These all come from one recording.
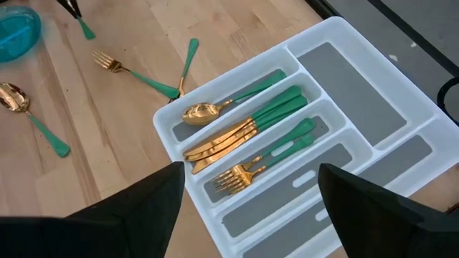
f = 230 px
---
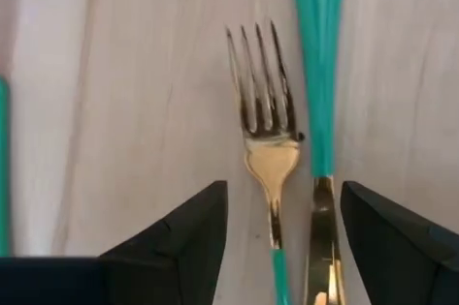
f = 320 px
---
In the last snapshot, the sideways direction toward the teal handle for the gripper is right.
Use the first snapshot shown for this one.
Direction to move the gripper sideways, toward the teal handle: left.
